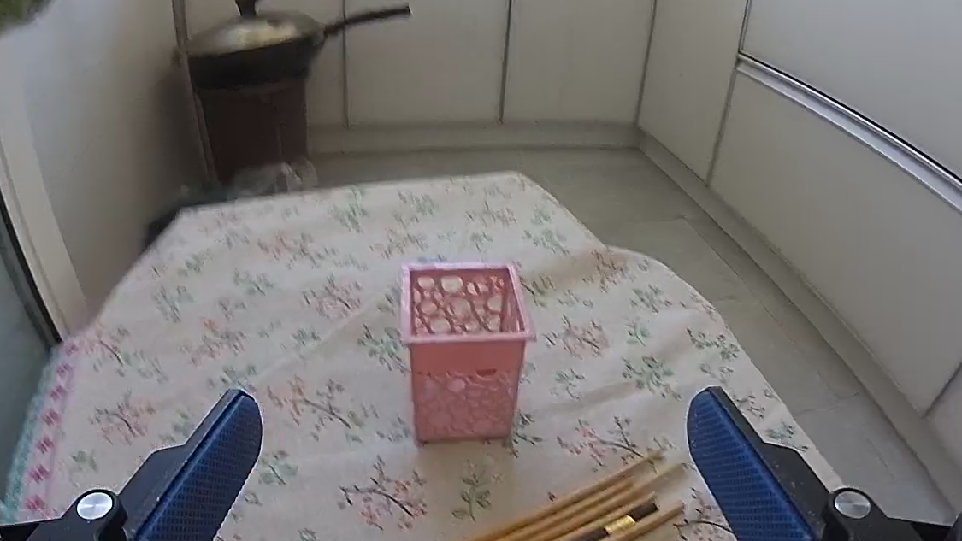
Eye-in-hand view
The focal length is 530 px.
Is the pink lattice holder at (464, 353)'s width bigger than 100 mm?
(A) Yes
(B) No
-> (B) No
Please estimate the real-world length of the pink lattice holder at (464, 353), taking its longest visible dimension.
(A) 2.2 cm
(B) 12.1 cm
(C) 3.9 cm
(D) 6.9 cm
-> (B) 12.1 cm
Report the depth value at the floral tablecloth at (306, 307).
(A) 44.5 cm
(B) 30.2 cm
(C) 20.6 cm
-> (A) 44.5 cm
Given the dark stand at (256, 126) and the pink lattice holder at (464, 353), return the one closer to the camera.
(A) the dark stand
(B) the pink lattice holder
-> (B) the pink lattice holder
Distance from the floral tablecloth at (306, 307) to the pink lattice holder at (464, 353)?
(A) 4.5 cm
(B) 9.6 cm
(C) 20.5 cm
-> (C) 20.5 cm
